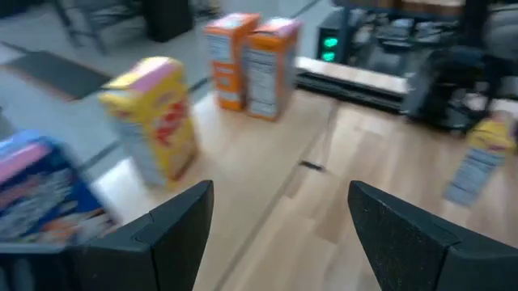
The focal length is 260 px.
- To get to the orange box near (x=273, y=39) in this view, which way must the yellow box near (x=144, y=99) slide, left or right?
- right
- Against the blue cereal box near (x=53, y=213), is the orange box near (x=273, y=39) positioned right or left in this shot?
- right
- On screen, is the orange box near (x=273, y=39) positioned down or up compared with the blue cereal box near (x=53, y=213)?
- up
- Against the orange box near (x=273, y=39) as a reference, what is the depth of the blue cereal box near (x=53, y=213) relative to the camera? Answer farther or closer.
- closer
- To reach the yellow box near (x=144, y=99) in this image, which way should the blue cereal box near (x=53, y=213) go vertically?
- up
